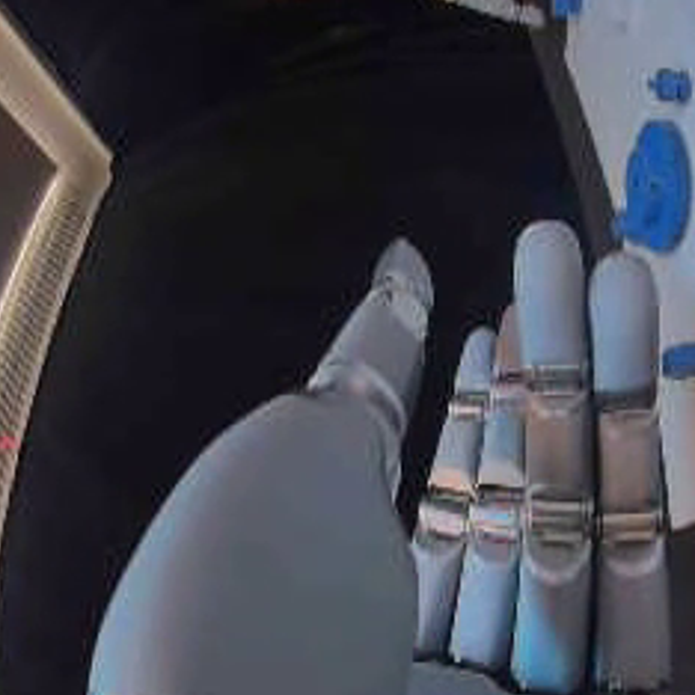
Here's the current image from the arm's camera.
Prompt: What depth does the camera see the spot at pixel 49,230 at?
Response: Maybe 1487mm.

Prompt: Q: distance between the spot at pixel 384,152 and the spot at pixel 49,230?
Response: It comes to 1472mm.

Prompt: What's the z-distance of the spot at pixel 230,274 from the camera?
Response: Roughly 1051mm from the viewpoint.

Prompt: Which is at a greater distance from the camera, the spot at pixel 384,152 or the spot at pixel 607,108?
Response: The spot at pixel 384,152 is the farther one.

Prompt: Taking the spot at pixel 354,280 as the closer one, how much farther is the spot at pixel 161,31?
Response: About 468mm further away.

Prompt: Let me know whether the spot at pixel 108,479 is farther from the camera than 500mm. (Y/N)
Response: Y

